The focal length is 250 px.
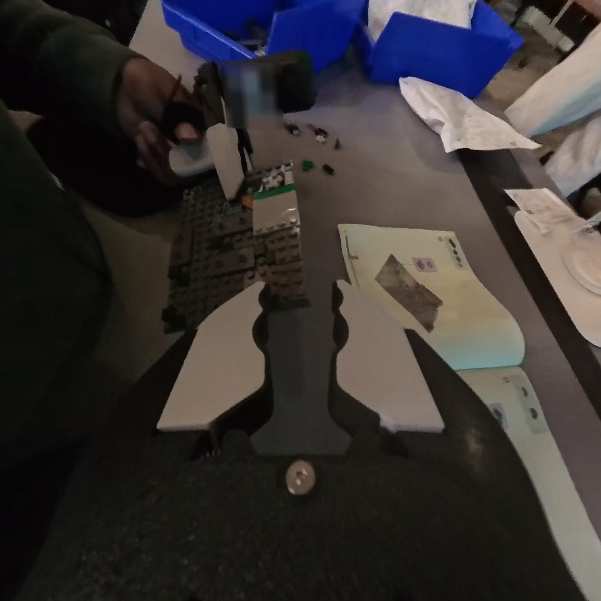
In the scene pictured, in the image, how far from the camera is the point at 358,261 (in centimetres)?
30.2

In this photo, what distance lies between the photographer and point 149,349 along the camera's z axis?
0.715ft

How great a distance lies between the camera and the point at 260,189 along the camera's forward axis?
19.1 centimetres

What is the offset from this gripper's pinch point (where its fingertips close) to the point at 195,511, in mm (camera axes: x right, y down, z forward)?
(-19, 46, -99)

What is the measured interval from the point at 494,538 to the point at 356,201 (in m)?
0.358

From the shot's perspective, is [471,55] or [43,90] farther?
[471,55]

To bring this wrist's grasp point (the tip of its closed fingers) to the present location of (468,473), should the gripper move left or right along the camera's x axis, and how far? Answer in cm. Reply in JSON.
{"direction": "right", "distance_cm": 3.6}

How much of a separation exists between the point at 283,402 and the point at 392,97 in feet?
1.983

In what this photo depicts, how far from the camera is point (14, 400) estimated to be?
0.501 feet

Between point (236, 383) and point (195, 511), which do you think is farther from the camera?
point (236, 383)

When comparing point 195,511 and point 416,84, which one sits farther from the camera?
point 416,84

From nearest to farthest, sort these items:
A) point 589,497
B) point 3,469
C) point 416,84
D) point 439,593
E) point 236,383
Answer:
point 439,593 → point 236,383 → point 3,469 → point 589,497 → point 416,84

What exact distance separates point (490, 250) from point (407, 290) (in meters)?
0.174

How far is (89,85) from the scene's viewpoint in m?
0.232

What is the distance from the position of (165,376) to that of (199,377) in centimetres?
1.0

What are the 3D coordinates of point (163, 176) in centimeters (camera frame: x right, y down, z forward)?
(-13.5, -12.3, 24.9)

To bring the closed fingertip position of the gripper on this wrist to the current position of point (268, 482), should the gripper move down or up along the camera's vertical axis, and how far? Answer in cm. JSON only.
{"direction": "down", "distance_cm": 4.4}

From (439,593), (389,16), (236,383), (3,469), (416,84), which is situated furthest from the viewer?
(389,16)

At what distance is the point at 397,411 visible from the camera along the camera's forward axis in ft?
0.215

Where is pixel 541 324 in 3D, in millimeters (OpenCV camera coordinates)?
(301, 30, 314)

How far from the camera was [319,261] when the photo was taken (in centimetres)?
29.3

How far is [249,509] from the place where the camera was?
0.045m

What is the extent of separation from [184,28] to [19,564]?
0.637 metres

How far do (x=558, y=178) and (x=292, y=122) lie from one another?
130.4cm

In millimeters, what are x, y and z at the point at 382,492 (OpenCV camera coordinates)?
(15, 36, 47)

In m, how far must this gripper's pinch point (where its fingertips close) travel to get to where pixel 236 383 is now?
0.080

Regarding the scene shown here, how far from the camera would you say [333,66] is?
516 millimetres
